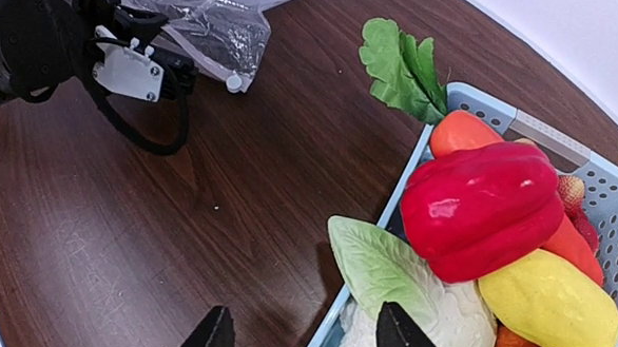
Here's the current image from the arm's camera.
Query: Which side should I shove the yellow fruit located at (540, 295) from, right or left, so it slides out of the frame across the closer side edge? Return JSON.
Result: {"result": "left"}
Query: If you push the yellow fruit located at (540, 295) toward the centre of the photo, on which side of it are you, right or left? Return JSON.
Result: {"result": "right"}
Query: If the screen darkens row by row starting at the bottom, which of the yellow fruit located at (540, 295) or the pepper located at (479, 207) goes dark first? Return JSON.
Result: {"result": "the yellow fruit"}
